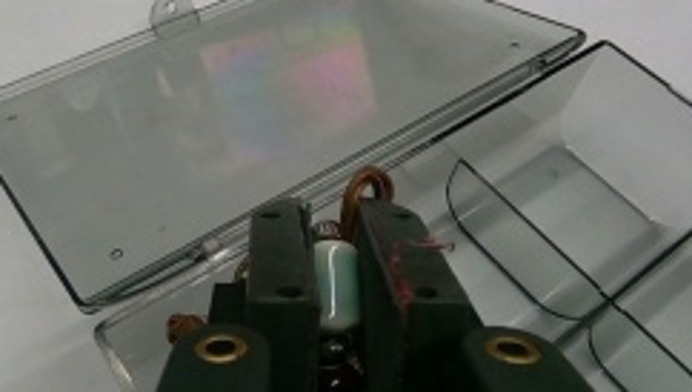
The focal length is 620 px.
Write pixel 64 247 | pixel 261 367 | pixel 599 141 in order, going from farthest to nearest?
pixel 599 141, pixel 64 247, pixel 261 367

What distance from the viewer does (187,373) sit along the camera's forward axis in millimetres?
65

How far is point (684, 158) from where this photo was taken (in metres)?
0.210

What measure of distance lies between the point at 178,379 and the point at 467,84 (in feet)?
0.526

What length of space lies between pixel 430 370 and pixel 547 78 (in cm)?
14.8

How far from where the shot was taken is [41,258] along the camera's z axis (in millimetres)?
183

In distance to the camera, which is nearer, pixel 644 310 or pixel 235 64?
pixel 644 310

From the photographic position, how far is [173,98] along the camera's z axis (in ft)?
0.751

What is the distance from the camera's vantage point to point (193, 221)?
0.200 m

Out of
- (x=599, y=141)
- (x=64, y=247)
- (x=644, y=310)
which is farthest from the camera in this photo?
(x=599, y=141)

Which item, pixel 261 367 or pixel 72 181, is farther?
pixel 72 181

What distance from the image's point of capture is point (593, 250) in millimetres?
218

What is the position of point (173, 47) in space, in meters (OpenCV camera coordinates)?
(-0.070, -0.060, 0.245)

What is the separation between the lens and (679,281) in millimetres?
217

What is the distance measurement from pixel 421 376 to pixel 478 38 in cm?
18.8

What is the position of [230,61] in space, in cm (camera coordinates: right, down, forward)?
(-4.7, -5.4, 24.6)

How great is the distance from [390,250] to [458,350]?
0.071 ft

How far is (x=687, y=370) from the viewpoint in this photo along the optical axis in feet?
0.662

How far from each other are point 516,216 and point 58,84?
173 mm

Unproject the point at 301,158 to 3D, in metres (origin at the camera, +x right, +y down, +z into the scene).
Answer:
(-0.016, -0.013, 0.223)

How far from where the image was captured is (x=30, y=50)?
0.762ft

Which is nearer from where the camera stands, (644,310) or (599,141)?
(644,310)
